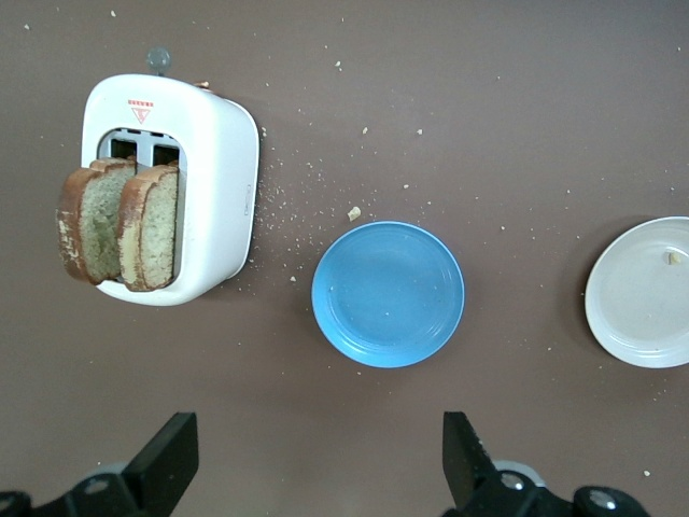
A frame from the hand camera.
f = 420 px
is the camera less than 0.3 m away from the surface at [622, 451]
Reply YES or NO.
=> NO
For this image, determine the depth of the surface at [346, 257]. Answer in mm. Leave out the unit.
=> 550
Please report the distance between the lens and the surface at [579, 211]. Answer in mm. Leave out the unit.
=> 529
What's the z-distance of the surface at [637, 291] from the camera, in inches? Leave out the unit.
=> 21.2
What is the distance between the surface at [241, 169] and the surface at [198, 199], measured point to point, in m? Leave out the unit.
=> 0.089
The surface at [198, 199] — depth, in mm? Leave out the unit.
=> 397
